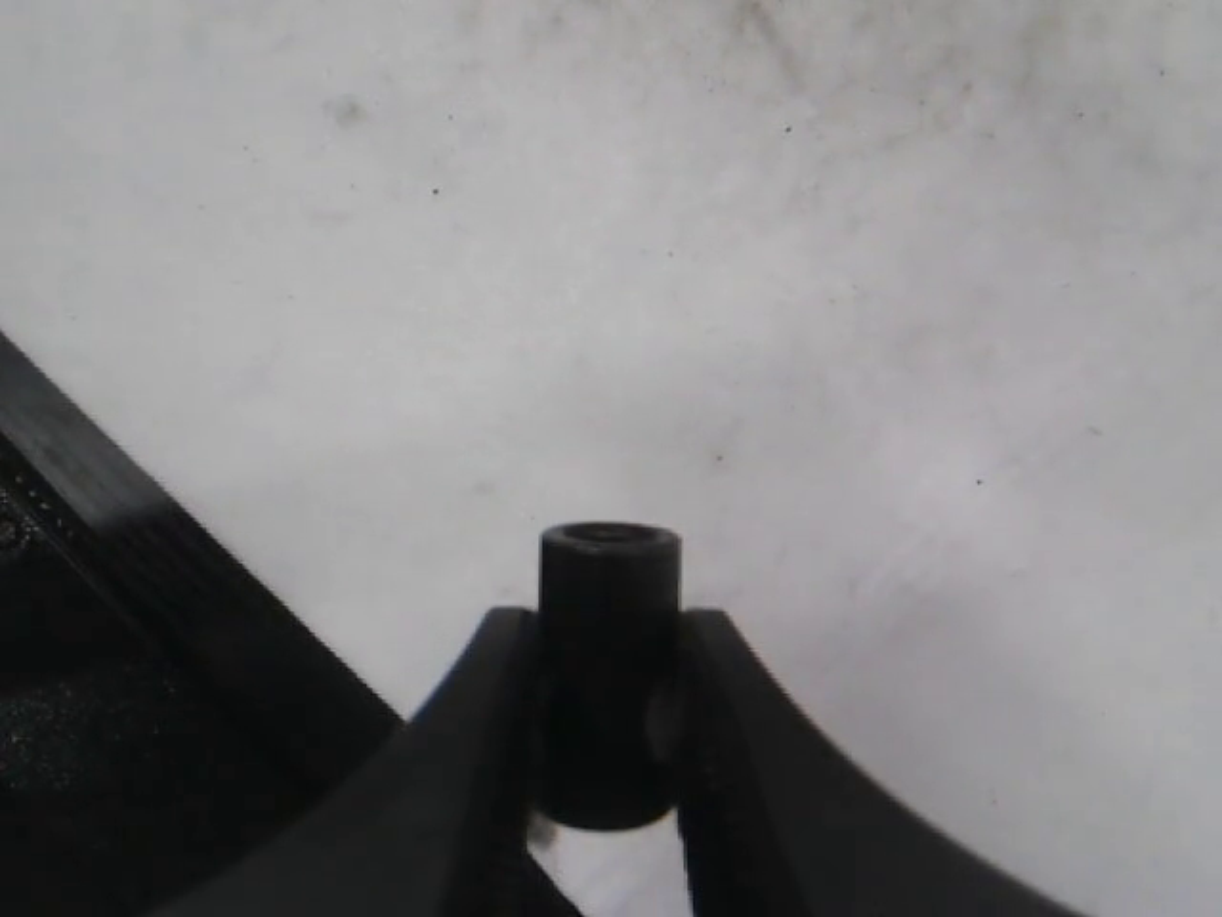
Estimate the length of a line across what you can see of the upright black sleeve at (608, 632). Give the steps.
True size ≈ 3.6 cm
Edge pixels: (604, 830), (611, 522)
Size in pixels = √((611 - 604)² + (830 - 522)²) = 308 px
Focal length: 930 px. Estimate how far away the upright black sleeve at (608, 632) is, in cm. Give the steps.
Depth = focal length · true size / size in pixels = 930 · 3.6 / 308 = 10.9 cm
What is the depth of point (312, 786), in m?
0.295
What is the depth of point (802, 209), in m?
0.291
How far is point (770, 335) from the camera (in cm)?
29.4
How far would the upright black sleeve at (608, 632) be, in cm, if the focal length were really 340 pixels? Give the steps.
Depth = focal length · true size / size in pixels = 340 · 3.6 / 308 = 4.0 cm
